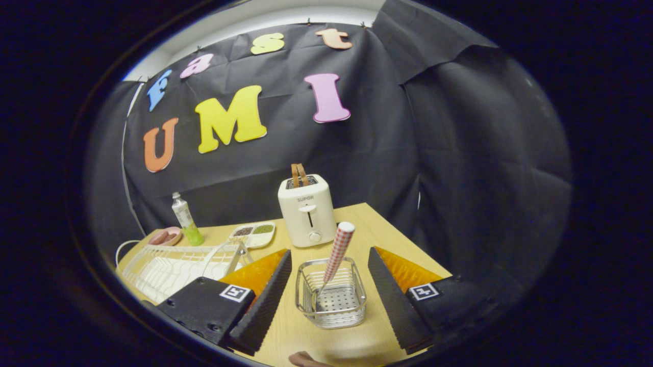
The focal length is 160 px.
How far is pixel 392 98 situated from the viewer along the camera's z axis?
0.65 meters

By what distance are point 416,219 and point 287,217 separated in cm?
74.4

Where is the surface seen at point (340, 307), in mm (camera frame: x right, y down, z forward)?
(13, 209, 183)

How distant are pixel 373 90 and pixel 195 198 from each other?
1.03 meters

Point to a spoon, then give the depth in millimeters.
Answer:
(336, 255), 117 millimeters

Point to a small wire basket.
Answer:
(331, 300)

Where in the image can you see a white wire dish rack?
[173,265]

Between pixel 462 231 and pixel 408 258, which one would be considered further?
pixel 462 231

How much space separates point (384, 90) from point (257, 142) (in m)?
0.66

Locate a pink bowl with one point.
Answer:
(166, 236)

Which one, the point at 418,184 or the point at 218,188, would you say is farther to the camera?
the point at 418,184

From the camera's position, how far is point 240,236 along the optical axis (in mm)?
452

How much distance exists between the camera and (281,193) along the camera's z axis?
0.36m

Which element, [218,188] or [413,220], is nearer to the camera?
[218,188]

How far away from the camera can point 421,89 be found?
0.53m

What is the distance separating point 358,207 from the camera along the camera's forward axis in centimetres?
59.0

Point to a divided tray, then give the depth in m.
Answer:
(253, 233), 0.467 m

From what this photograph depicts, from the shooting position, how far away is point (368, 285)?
23.4 cm

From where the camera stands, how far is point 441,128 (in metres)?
0.51

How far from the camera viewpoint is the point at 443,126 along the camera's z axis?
50.1cm

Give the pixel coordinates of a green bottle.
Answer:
[184,219]

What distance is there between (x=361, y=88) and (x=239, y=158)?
671mm

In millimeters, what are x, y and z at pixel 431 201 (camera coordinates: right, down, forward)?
(480, 75, 678)
